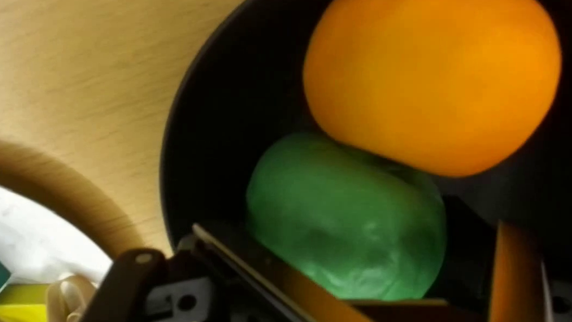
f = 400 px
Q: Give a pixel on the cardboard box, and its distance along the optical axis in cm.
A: Not in this picture.
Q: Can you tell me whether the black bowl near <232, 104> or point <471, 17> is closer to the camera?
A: point <471, 17>
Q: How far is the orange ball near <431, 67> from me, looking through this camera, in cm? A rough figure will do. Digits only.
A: 12
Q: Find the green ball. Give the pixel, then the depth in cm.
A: <338, 202>, 13 centimetres
